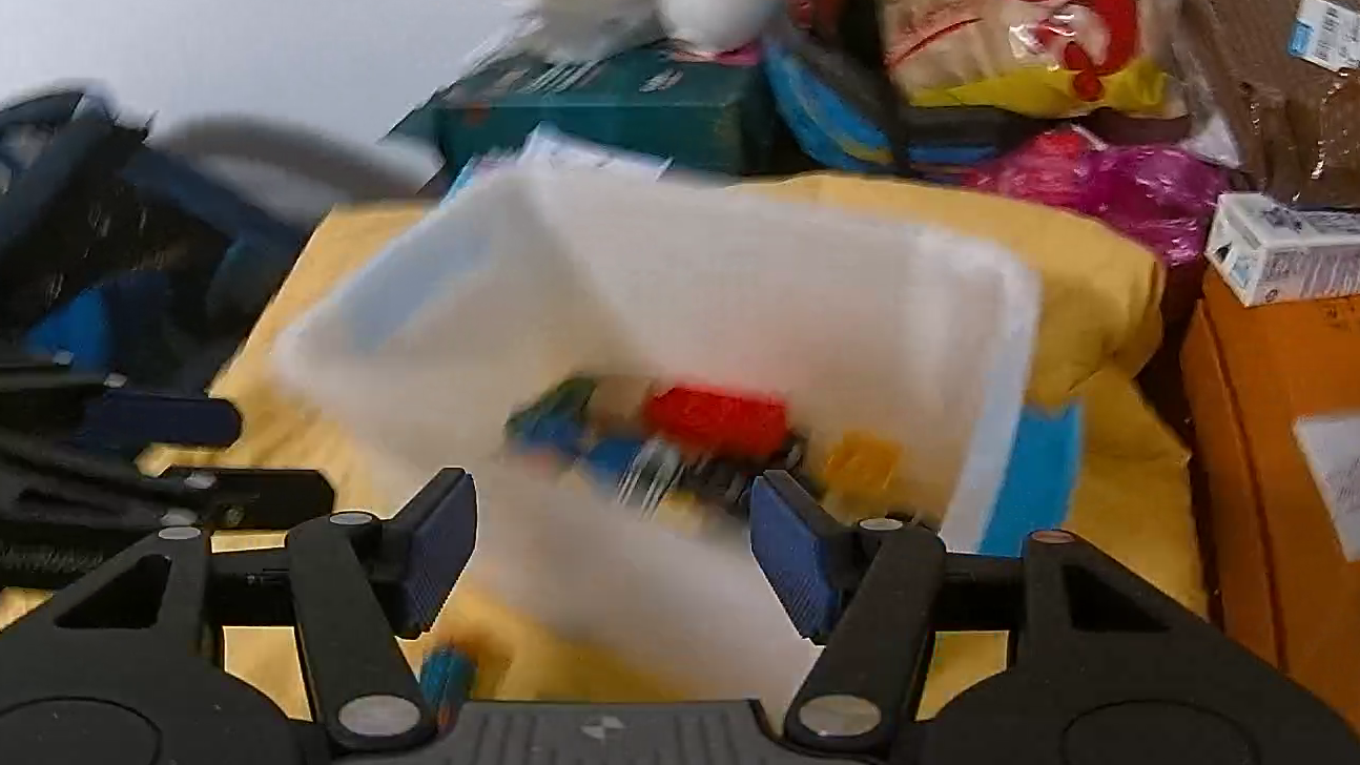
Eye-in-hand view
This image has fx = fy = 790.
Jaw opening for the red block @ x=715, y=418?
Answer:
3.5 centimeters
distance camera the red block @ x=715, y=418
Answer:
38.7 centimeters
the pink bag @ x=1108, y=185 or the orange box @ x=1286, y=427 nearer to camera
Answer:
The orange box
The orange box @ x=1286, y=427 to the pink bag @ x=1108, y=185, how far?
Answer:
22.3 centimeters
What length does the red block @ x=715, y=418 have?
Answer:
8.1 centimeters
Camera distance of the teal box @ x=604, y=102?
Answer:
58.1 centimeters
